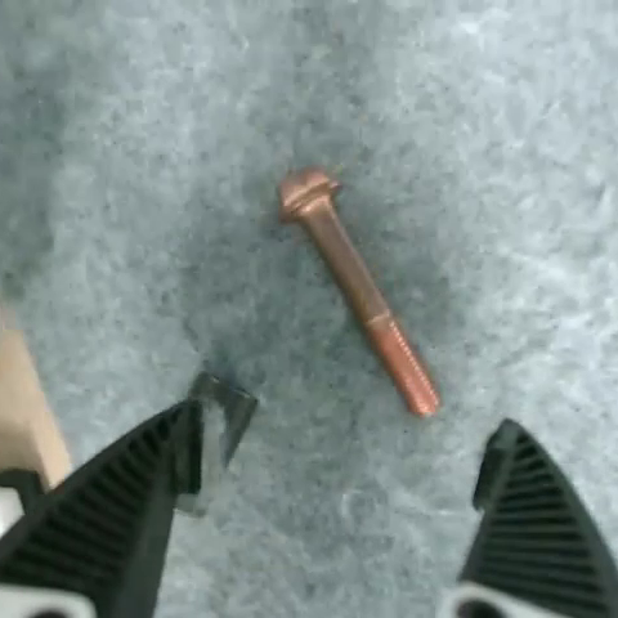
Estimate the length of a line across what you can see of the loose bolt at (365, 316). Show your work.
Physical size: about 7.0 cm
Edge pixels: (296, 173), (411, 411)
Apparent size = sqrt((411 - 296)^2 + (411 - 173)^2) = 264 px
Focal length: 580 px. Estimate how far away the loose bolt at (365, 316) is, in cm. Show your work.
Depth = focal length * physical size / apparent size = 580 * 7.0 / 264 = 15.4 cm
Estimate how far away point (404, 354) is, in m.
0.153
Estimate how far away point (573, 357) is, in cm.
15.9
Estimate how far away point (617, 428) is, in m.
0.157
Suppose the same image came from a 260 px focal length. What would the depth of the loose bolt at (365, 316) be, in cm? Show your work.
Depth = focal length * physical size / apparent size = 260 * 7.0 / 264 = 6.9 cm
